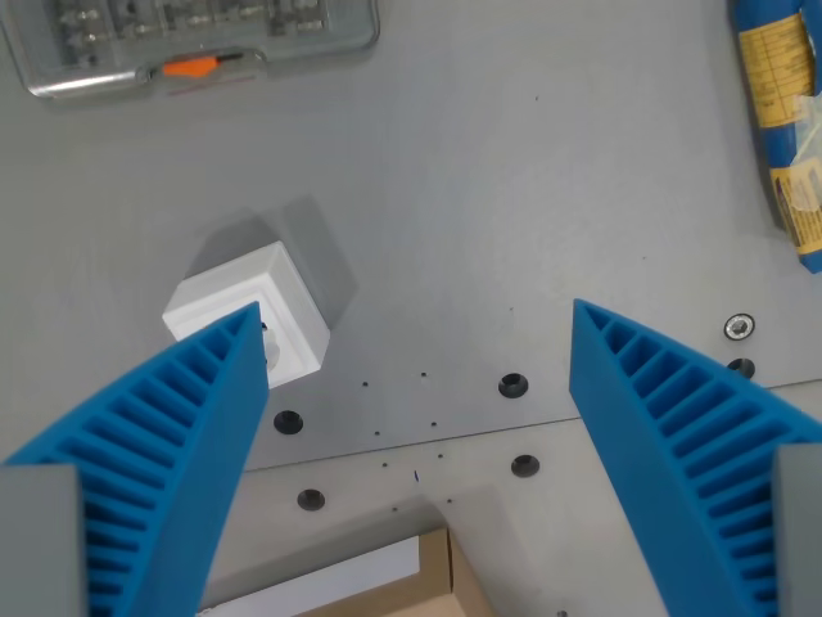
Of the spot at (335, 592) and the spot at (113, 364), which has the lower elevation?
the spot at (113, 364)
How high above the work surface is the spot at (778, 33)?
1 in
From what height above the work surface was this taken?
16 in
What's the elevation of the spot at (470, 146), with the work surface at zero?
0 in
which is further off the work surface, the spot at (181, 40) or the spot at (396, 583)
the spot at (396, 583)
